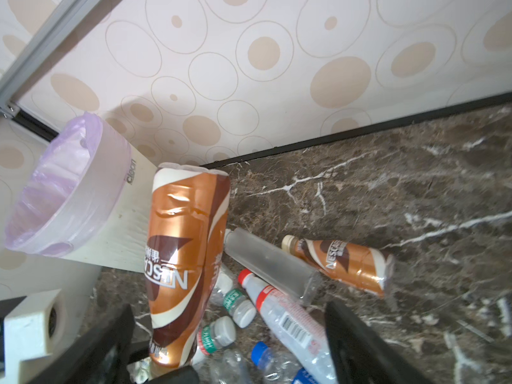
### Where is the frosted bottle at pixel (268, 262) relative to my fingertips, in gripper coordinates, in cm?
It's 7.1 cm to the right, 18.7 cm down and 21.9 cm forward in the gripper's frame.

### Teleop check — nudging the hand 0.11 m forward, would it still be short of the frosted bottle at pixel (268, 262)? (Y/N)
Y

